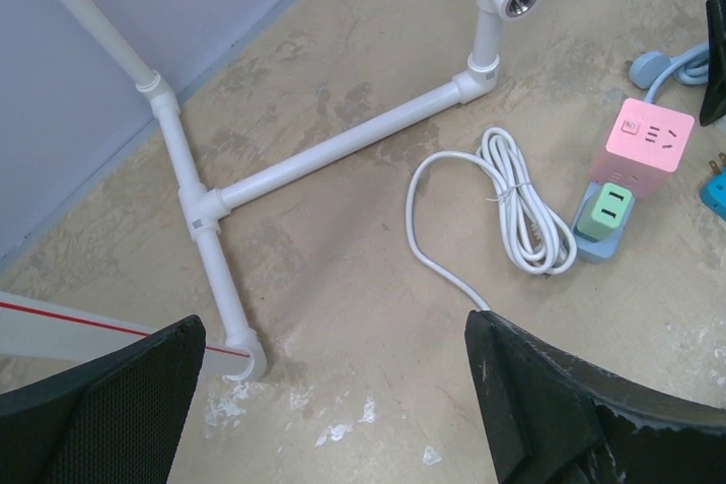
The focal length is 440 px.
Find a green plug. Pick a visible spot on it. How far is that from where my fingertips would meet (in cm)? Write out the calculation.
Where the fingertips would meet: pixel (341, 319), depth ≈ 14.8 cm
Green plug: pixel (600, 218), depth ≈ 37.2 cm
Ahead = object depth − fingertip depth = 37.2 − 14.8 = 22.4 cm
Right of the fingertips ≈ 21.1 cm
Down from the fingertips ≈ -4.9 cm
Straight-line distance = √(ahead² + right² + down²) = √(22.4² + 21.1² + (-4.9)²) = 31.2 cm
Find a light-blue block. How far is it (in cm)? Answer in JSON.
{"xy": [595, 251], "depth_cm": 40.9}
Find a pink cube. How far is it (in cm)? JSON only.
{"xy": [637, 161], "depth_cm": 37.1}
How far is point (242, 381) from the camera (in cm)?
45.3
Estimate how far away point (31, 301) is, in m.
0.190
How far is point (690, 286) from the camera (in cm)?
41.1
